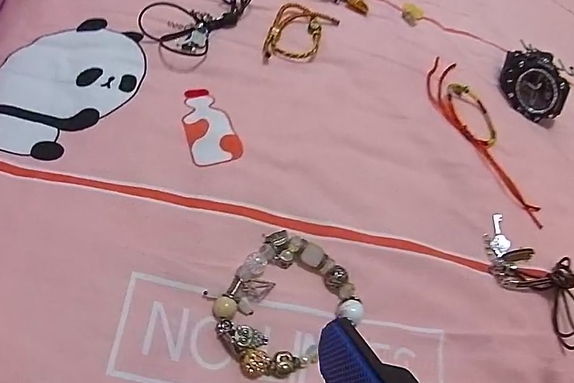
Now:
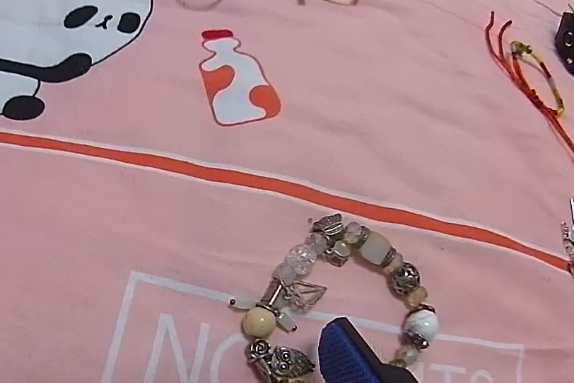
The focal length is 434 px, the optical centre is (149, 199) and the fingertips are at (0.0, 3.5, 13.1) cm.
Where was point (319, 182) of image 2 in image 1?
[271, 207]
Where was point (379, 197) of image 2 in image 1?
[318, 218]
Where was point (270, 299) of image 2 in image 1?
[232, 290]
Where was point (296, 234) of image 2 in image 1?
[252, 245]
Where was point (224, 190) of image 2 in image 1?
[199, 214]
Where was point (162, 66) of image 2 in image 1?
[153, 119]
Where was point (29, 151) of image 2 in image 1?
[52, 184]
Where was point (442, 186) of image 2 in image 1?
[372, 208]
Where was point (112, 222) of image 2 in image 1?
[117, 237]
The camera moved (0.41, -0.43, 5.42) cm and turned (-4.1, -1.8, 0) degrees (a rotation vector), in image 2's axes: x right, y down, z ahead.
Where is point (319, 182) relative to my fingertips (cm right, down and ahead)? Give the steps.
Same point in image 1: (271, 207)
Lens distortion: too large to triangulate
Depth by eye: about 14.6 cm
Right of the camera: about 6.0 cm
Down from the camera: about -0.6 cm
From the fingertips = (right, down, depth) - fingertips = (6.0, -0.6, 14.6) - (0.0, 3.5, 13.1) = (6.0, -4.1, 1.5) cm
If I closed now, would that point be between the fingertips? no
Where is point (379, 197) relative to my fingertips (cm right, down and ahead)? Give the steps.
Same point in image 1: (318, 218)
Lens distortion: too large to triangulate
Depth by eye: about 14.2 cm
Right of the camera: about 8.3 cm
Down from the camera: about -0.1 cm
From the fingertips = (right, down, depth) - fingertips = (8.3, -0.1, 14.2) - (0.0, 3.5, 13.1) = (8.3, -3.6, 1.1) cm
If I closed now, would that point be between the fingertips? no
